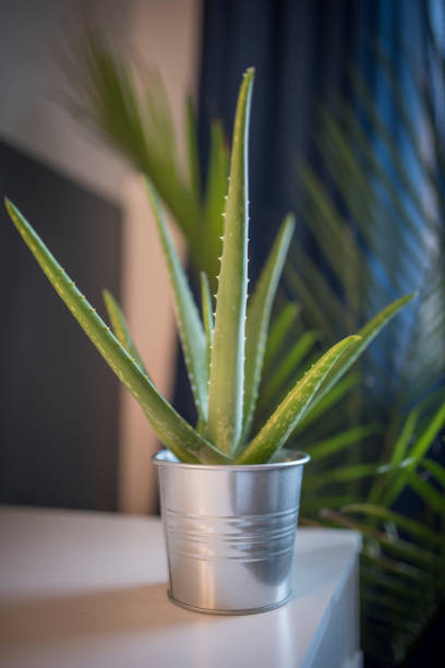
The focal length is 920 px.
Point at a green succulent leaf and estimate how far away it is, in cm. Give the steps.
Pixel: (231, 295)
Edges: (225, 452), (251, 69)
Size in pixels = √((251 - 225)² + (452 - 69)²) = 384 px
Physical size ≈ 29.5 cm
Depth = focal length × physical size / size in pixels = 920 × 29.5 / 384 = 70.7 cm
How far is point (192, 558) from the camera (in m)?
0.713
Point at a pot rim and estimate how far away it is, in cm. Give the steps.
Pixel: (269, 465)
Edges: (153, 462), (309, 461)
Size in pixels = √((309 - 153)² + (462 - 461)²) = 156 px
Physical size ≈ 12.9 cm
Depth = focal length × physical size / size in pixels = 920 × 12.9 / 156 = 76.1 cm
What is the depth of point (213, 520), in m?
0.705
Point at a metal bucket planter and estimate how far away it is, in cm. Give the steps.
Pixel: (230, 533)
Edges: (224, 613), (235, 467)
Size in pixels = √((235 - 224)² + (613 - 467)²) = 146 px
Physical size ≈ 11.3 cm
Depth = focal length × physical size / size in pixels = 920 × 11.3 / 146 = 71.2 cm
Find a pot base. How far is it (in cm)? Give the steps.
Pixel: (229, 611)
Edges: (171, 601), (285, 605)
Size in pixels = √((285 - 171)² + (605 - 601)²) = 114 px
Physical size ≈ 8.8 cm
Depth = focal length × physical size / size in pixels = 920 × 8.8 / 114 = 71.0 cm
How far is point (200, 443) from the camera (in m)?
0.723
